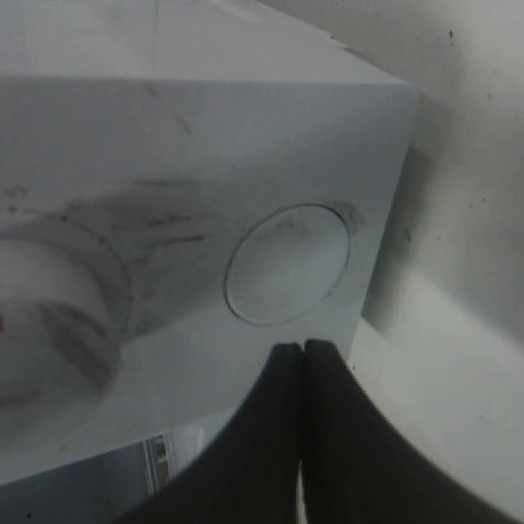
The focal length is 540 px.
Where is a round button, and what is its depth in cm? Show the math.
Location: (286, 265)
Endpoints: (233, 313), (340, 216)
Span in the image = sqrt((340 - 233)^2 + (313 - 216)^2) = 144 px
True span ≈ 3.8 cm
Distance from the camera = focal length * true span / span in the image = 540 * 3.8 / 144 = 14.2 cm
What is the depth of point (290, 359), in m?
0.11
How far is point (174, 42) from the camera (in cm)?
13.2
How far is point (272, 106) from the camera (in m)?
0.12
